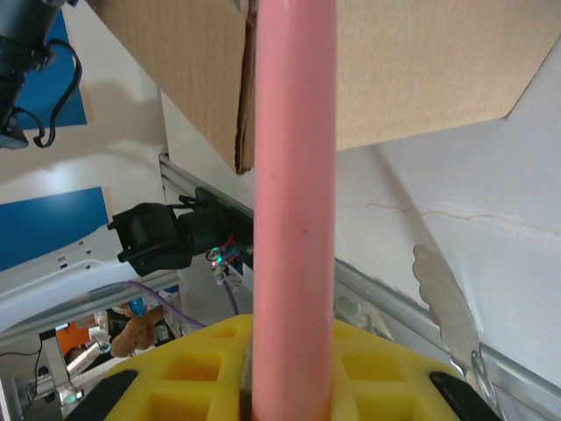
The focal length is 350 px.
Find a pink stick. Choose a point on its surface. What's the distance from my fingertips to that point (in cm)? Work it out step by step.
Where the fingertips would meet: at (283, 333), depth: about 9.4 cm
Pink stick: at (296, 30), depth: about 4.7 cm
Ahead = object depth - fingertip depth = 4.7 - 9.4 = -4.7 cm
Right of the fingertips: about 0.1 cm
Down from the fingertips: about -5.8 cm
Straight-line distance = sqrt(ahead^2 + right^2 + down^2) = sqrt((-4.7)^2 + 0.1^2 + (-5.8)^2) = 7.5 cm
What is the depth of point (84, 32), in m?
0.596
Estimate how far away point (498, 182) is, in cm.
19.2
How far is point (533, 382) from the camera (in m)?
0.200
